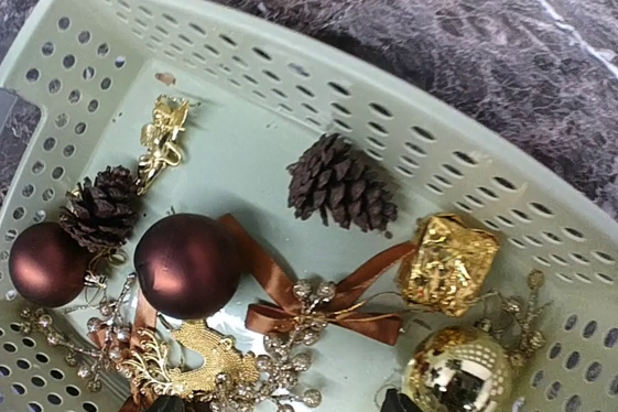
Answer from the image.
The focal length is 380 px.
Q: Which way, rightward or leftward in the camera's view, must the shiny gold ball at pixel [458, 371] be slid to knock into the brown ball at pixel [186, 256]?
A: leftward
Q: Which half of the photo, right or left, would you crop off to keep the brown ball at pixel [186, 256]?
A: right
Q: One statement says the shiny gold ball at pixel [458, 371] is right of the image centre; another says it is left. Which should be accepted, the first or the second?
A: the first
